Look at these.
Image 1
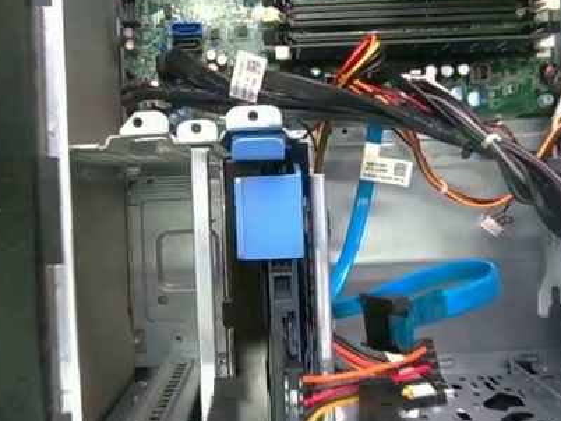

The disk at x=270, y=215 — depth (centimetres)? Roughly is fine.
About 17 cm.
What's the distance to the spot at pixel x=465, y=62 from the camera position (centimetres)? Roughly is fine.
About 31 cm.
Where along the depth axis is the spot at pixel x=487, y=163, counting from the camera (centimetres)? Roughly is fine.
About 33 cm.
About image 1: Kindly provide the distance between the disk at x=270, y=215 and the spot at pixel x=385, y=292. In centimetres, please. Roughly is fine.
About 7 cm.
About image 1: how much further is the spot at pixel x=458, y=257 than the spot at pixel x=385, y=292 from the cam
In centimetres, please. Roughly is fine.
About 11 cm.
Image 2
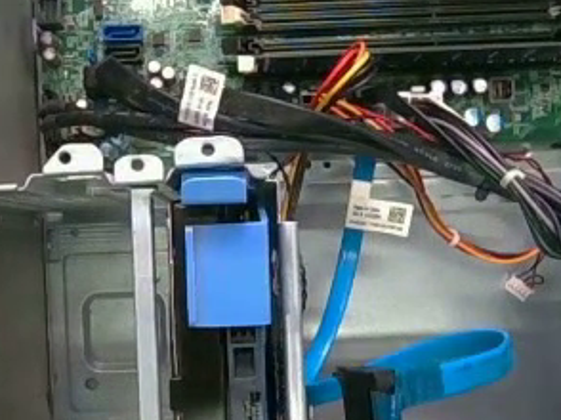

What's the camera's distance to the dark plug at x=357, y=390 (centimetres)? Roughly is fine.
About 21 cm.
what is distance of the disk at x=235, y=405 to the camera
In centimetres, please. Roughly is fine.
About 19 cm.
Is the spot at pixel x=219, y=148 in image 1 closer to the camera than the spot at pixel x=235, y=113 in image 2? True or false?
True.
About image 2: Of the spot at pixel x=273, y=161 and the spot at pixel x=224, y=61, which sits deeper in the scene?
The spot at pixel x=224, y=61.
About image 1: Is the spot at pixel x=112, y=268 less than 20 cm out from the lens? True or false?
False.
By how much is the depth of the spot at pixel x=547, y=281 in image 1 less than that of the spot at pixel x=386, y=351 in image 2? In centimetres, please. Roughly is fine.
7 cm.
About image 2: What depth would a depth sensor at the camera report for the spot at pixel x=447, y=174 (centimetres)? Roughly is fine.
About 28 cm.
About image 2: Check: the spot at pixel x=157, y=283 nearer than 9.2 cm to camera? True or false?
False.
